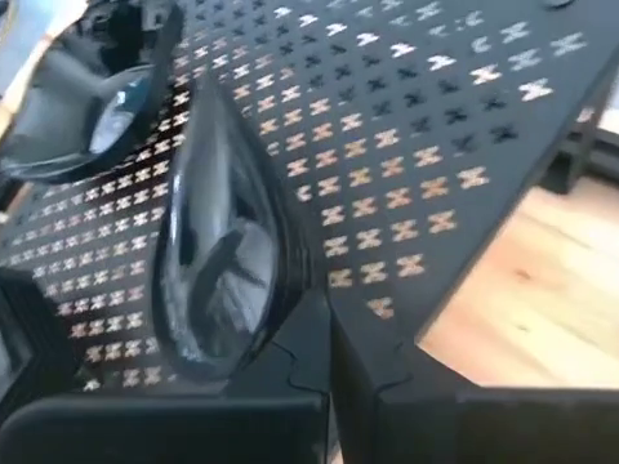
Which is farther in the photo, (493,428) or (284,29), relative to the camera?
(284,29)

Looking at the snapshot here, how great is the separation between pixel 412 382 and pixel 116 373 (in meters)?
0.141

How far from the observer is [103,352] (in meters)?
0.170

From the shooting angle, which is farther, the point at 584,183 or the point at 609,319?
the point at 584,183

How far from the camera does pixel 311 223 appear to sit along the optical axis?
0.145 metres

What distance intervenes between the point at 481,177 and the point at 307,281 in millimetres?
60

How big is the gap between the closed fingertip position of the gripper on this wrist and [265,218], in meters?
0.031

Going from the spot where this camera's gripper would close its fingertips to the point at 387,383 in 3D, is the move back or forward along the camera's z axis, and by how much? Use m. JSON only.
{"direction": "back", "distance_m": 0.047}

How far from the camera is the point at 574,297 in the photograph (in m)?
0.226

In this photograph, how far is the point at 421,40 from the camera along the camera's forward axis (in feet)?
0.494

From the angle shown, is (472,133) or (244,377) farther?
(472,133)

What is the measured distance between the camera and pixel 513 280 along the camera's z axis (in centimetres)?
24.0

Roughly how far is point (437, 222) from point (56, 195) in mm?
196

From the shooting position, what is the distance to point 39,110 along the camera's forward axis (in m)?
0.191

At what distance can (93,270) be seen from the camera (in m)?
0.188

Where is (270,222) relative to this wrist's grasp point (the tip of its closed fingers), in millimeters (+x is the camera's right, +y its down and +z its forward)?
(-16, -22, 11)

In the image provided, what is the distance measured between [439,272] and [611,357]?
0.150 metres

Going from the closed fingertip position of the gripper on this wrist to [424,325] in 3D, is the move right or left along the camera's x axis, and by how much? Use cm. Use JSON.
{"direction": "right", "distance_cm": 2.8}

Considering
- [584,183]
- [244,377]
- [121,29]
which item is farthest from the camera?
[584,183]

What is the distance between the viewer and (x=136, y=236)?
0.183 m

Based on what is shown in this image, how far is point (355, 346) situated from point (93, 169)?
14.4cm

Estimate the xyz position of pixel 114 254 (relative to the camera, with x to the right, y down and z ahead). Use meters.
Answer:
(-0.089, 0.010, 0.185)

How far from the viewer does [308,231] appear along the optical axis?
0.468ft

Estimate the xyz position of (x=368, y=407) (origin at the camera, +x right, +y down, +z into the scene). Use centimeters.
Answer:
(0.9, 2.9, 6.9)

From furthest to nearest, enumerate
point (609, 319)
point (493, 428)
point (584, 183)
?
point (584, 183) > point (609, 319) > point (493, 428)

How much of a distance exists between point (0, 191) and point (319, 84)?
487 millimetres

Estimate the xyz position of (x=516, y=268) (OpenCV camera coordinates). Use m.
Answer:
(0.116, 0.021, 0.241)
